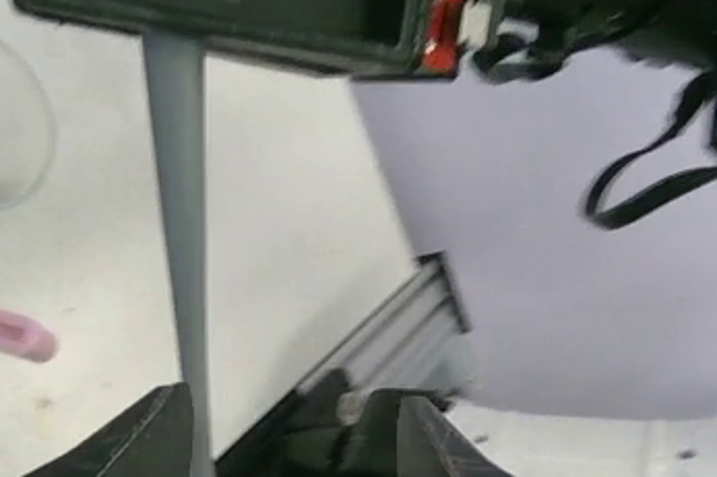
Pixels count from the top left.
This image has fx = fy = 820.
Operator: Check the distance from my fingertips to the grey toothbrush.
Robot: around 82 mm
